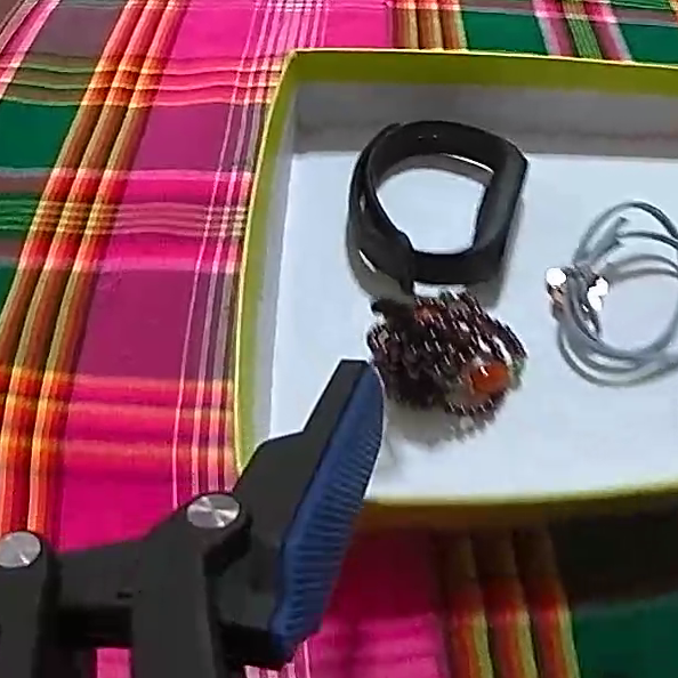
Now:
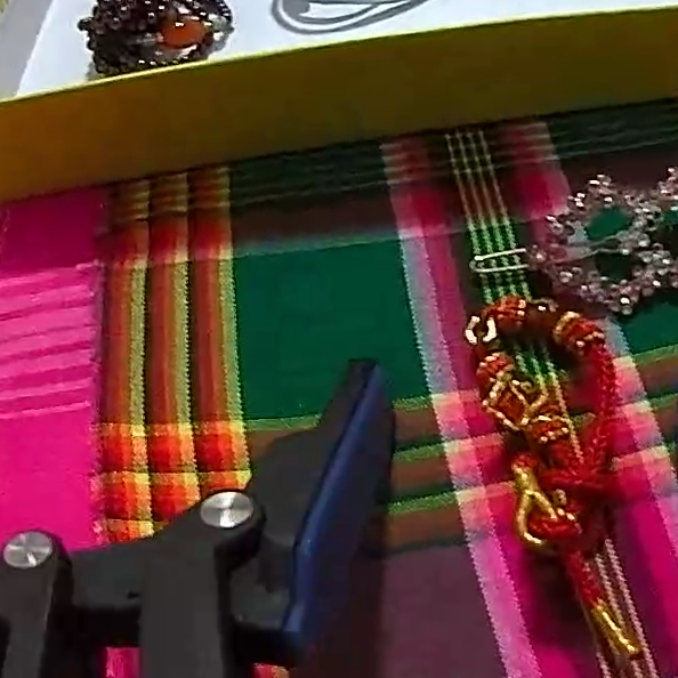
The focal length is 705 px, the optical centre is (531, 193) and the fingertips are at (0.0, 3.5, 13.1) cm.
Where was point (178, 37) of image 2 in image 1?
[485, 383]
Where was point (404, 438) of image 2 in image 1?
out of view
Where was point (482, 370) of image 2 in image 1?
out of view
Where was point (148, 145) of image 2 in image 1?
[475, 514]
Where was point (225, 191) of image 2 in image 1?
[551, 557]
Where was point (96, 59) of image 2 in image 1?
[390, 387]
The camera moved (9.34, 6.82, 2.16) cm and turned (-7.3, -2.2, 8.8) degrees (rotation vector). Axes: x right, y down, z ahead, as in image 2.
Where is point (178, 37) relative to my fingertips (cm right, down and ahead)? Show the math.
In image 1: (485, 383)
Lens distortion: too large to triangulate
Depth ≈ 16.5 cm
Right of the camera ≈ -9.3 cm
Down from the camera ≈ -4.1 cm
Offset = (right, down, depth) - fingertips = (-9.3, -4.1, 16.5) - (0.0, 3.5, 13.1) = (-9.3, -7.6, 3.4) cm
If I closed now, would that point be between the fingertips? no
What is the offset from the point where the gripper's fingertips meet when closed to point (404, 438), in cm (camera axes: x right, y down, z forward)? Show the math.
In image 1: out of view, so can't triangulate
Depth ≈ 12.2 cm
Right of the camera ≈ -2.3 cm
Down from the camera ≈ 4.5 cm
Offset = (right, down, depth) - fingertips = (-2.3, 4.5, 12.2) - (0.0, 3.5, 13.1) = (-2.3, 1.0, -0.9) cm
If I closed now, would that point be between the fingertips? maybe
